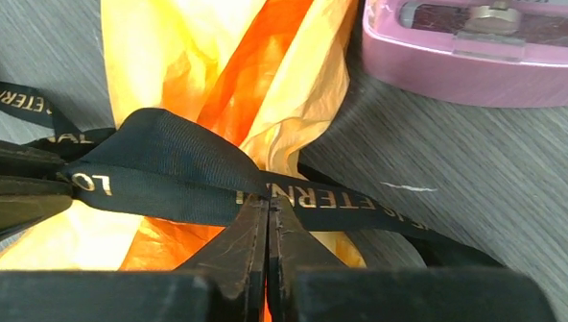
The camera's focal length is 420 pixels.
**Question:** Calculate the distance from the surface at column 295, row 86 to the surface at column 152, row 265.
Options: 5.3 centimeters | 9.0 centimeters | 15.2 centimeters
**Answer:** 9.0 centimeters

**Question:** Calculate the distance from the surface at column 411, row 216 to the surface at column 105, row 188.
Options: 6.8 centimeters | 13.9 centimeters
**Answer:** 13.9 centimeters

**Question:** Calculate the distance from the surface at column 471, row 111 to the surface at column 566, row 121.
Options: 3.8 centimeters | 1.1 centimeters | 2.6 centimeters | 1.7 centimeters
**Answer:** 3.8 centimeters

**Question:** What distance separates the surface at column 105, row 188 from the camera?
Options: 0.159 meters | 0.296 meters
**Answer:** 0.159 meters

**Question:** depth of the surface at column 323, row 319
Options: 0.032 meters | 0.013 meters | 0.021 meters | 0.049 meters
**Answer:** 0.032 meters

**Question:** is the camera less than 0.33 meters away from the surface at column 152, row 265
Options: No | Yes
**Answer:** Yes

